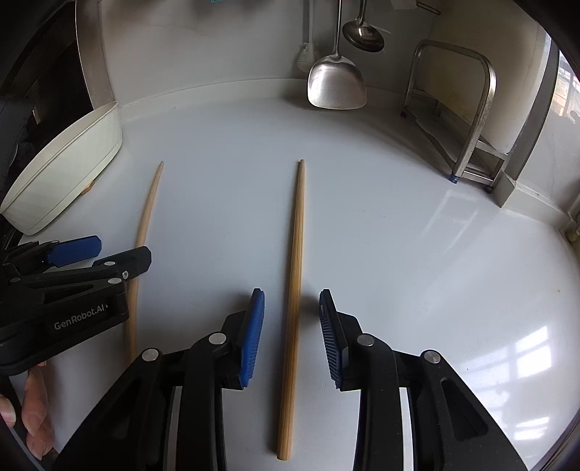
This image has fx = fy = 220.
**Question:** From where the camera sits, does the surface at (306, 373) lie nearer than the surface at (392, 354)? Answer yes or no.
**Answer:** No.

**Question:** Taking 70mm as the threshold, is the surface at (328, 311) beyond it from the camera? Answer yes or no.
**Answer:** Yes.

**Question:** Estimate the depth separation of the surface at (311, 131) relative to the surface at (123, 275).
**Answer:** Approx. 159mm.

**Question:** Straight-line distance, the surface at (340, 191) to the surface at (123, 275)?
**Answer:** Approx. 178mm.

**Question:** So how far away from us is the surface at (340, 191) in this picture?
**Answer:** Approx. 189mm.

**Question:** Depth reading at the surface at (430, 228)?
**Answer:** Approx. 166mm.

